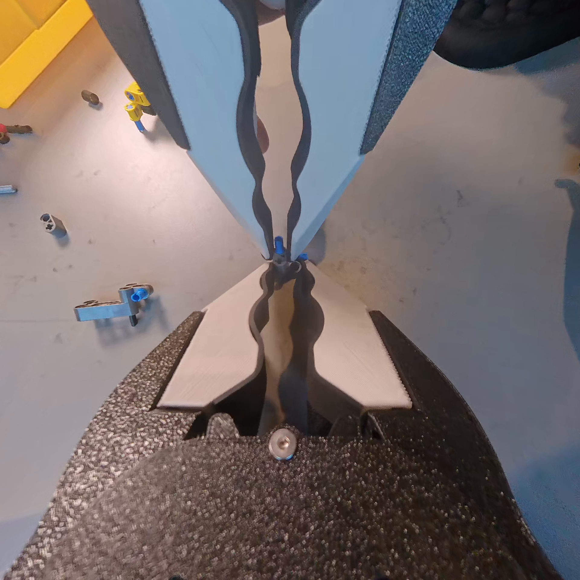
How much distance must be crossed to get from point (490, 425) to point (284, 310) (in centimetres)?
12.7

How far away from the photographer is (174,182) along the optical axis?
173 millimetres

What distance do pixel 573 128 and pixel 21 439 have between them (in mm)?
404

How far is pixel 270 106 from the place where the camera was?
187 mm

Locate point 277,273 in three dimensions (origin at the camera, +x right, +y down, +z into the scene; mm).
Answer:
(-8, -10, 147)

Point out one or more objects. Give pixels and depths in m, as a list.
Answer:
- pale tabletop (439,282): 0.150 m
- small grey sleeve (54,223): 0.157 m
- yellow bin (34,53): 0.186 m
- dark grey connector (281,263): 0.140 m
- grey angled beam (108,306): 0.137 m

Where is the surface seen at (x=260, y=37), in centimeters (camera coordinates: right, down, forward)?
(-2.4, -21.2, 20.4)

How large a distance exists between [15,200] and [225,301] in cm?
19.3

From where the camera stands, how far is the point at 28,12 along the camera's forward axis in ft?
0.546

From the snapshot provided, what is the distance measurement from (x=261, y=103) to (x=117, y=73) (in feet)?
0.404

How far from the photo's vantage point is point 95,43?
0.207 meters

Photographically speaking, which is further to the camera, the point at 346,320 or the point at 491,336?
the point at 491,336

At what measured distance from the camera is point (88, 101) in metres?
0.187

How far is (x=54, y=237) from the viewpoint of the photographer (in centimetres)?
16.4

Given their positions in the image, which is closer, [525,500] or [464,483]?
[464,483]

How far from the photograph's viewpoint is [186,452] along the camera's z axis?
0.165ft

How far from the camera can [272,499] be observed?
0.044 meters

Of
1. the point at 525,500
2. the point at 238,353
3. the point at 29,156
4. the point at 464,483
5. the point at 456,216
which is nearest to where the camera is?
the point at 464,483
